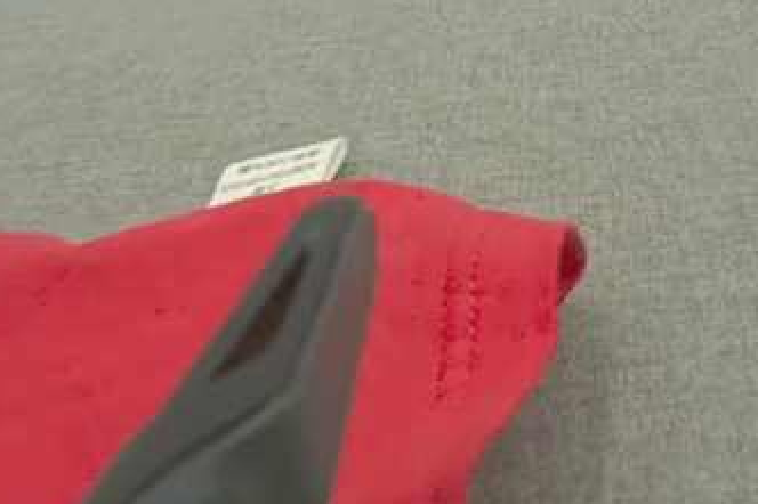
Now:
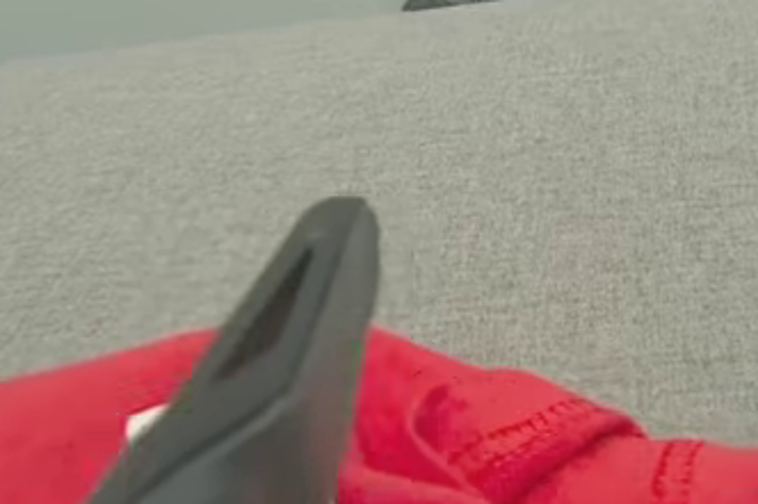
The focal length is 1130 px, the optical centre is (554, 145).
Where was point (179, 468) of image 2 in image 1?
on the gripper
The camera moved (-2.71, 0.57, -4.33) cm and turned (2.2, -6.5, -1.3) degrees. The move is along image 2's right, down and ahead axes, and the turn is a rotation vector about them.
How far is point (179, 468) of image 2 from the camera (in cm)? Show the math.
In image 1: it moves with the camera, so can't triangulate
Depth ≈ 7.7 cm
